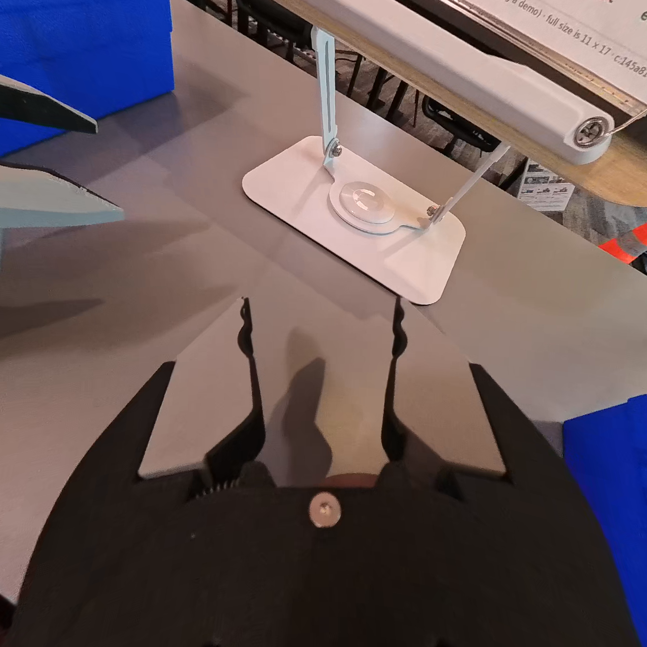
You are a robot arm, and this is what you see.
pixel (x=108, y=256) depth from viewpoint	19.5 centimeters
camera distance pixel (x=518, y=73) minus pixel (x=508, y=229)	-24.1 centimeters
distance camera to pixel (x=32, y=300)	16.8 centimeters
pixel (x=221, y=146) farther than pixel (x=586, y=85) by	16.4 centimeters
